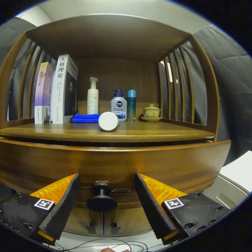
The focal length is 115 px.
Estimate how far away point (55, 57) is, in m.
0.392
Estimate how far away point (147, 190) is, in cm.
9.6
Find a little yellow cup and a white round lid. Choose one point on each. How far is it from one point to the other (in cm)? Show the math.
Little yellow cup: at (151, 112), depth ≈ 42.6 cm
White round lid: at (107, 121), depth ≈ 21.0 cm
Gap across the image ≈ 18.0 cm
Depth gap = 42.6 − 21.0 = 21.6 cm
Straight-line distance = √(gap across the image² + depth gap²) = √(18.0² + 21.6²) = 28.1 cm
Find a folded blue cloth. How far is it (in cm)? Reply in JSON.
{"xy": [86, 117], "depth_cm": 35.9}
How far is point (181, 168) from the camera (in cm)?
14.9
